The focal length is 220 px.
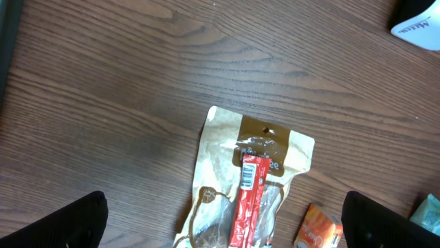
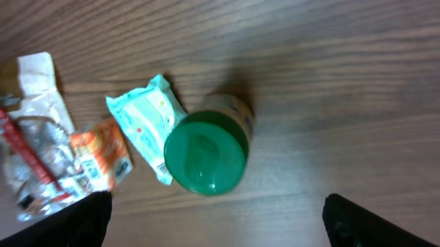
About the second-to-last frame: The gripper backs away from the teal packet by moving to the left.
